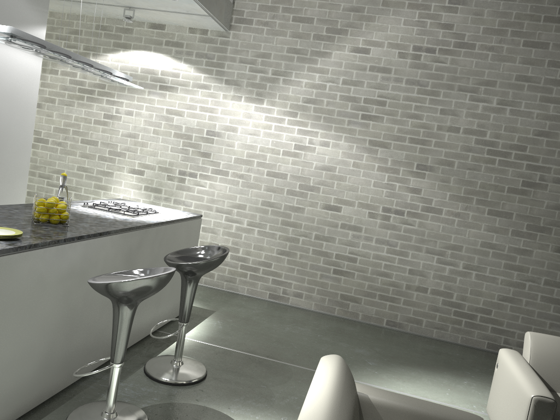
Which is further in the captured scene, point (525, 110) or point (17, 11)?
point (525, 110)

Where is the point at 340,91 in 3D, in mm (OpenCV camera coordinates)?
(674, -1309, 5361)

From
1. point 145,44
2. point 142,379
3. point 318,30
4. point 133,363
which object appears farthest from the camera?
point 145,44

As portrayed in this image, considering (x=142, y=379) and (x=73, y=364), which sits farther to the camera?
(x=142, y=379)

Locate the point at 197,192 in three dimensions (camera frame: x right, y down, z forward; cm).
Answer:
(-98, -21, 578)

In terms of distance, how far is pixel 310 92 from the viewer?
5.43 meters

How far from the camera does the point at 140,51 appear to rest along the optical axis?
5.84 m

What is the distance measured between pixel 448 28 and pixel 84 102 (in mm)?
4342

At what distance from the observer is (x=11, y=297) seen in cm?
237

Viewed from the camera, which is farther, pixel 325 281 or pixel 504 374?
pixel 325 281

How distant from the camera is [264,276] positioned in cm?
566

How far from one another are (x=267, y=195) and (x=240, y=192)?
323mm

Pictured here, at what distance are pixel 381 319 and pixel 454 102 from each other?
247 cm

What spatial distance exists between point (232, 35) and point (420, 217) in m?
2.96

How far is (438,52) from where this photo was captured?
16.8 feet

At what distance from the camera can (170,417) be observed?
9.44 ft

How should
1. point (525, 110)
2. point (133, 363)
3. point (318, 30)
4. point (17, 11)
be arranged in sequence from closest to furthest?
point (133, 363)
point (17, 11)
point (525, 110)
point (318, 30)

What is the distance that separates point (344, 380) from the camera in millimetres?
2163

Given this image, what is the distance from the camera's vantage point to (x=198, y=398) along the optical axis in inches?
124

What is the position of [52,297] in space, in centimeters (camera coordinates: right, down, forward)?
(-126, 48, 268)

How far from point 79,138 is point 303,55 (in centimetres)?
297

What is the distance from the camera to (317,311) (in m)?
5.53

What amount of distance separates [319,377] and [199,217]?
280 cm
